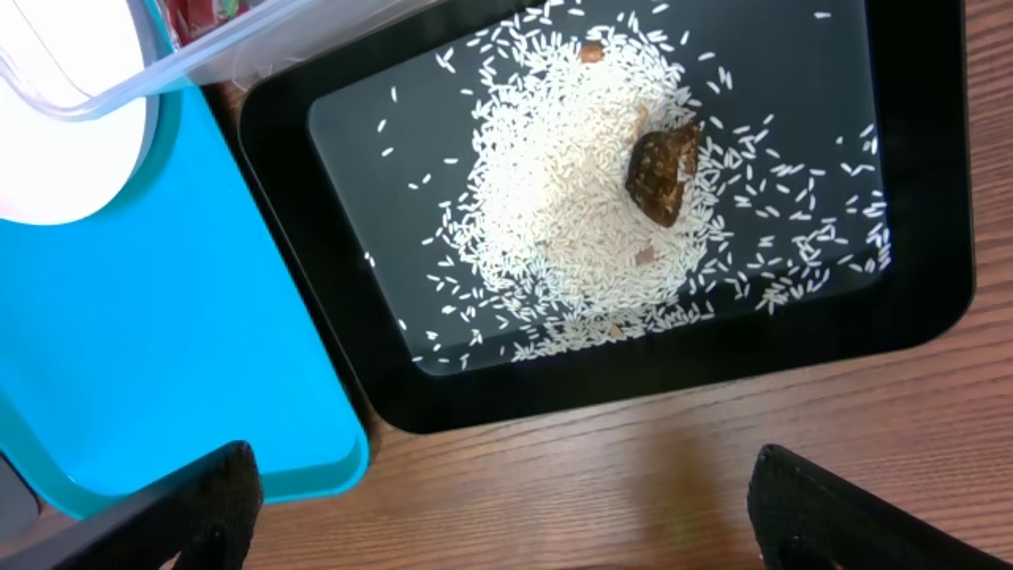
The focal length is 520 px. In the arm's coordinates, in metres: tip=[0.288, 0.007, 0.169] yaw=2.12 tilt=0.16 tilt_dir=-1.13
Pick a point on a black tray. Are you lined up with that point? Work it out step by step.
Black tray: pixel (917, 189)
Where the gripper would land: (560, 214)
Error right in the image ~ 0.150 m
Error up in the image ~ 0.021 m
Image right, in the arm's axes = (cos(yaw), sin(yaw)) = (cos(2.12), sin(2.12)) = (-0.522, 0.853)
Image up, in the arm's axes = (-sin(yaw), cos(yaw)) = (-0.853, -0.522)
Move = error right * image right + error up * image up = 0.150 * (-0.522, 0.853) + 0.021 * (-0.853, -0.522) = (-0.096, 0.117) m
Target = tip + move = (0.288, 0.007) + (-0.096, 0.117) = (0.192, 0.124) m
Distance to move = sqrt((-0.096)**2 + 0.117**2) = 0.151 m
Lined up (within 0.02 m)? 0.151 >= 0.02, so no
